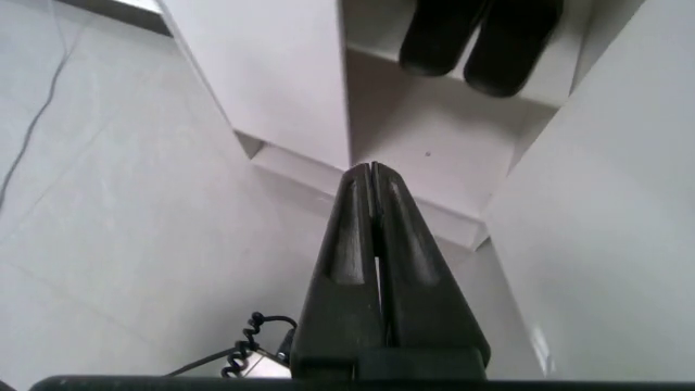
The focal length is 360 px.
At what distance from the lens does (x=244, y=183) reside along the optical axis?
0.910 metres

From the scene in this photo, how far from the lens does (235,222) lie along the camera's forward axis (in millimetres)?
873

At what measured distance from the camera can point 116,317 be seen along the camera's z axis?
79.9 cm

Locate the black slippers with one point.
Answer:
(505, 49)

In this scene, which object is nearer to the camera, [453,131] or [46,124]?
[453,131]

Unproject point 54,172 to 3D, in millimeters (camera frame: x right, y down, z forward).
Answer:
(-795, -58, 966)

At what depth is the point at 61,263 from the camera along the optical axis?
0.860 m

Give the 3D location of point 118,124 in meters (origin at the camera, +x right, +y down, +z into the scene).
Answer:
(-0.648, -0.198, 1.012)

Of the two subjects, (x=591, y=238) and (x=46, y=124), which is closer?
(x=591, y=238)

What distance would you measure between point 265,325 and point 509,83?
662 millimetres

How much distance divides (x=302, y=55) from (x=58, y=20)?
122.9 centimetres

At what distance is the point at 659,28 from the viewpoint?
0.902 feet

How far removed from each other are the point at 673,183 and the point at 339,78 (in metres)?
0.378

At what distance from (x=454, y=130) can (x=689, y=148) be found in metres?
0.488

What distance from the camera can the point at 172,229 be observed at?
34.49 inches

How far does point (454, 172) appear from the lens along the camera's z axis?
2.342ft

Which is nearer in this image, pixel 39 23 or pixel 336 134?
pixel 336 134

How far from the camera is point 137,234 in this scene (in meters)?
0.877
